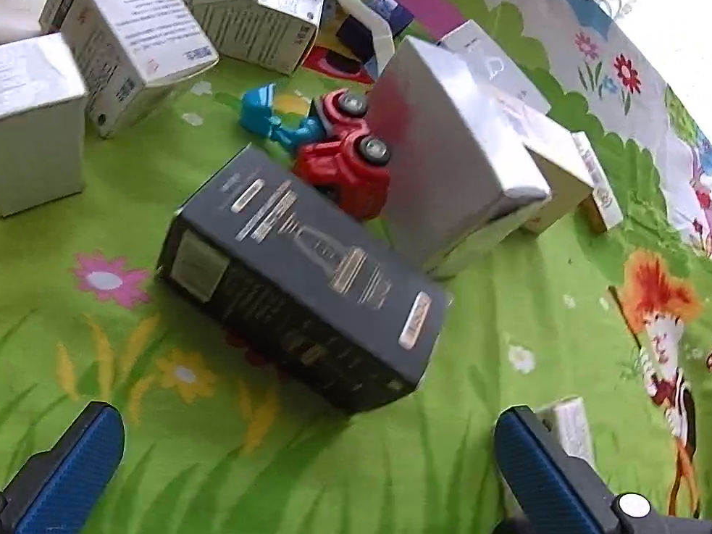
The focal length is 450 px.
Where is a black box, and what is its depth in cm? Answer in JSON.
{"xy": [309, 276], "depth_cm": 12.2}
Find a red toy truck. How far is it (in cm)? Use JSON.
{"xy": [345, 160], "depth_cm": 16.8}
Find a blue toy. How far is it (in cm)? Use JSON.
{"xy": [269, 120], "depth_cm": 18.6}
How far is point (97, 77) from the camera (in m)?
0.141
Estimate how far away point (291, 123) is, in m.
0.211
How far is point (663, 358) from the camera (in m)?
0.281
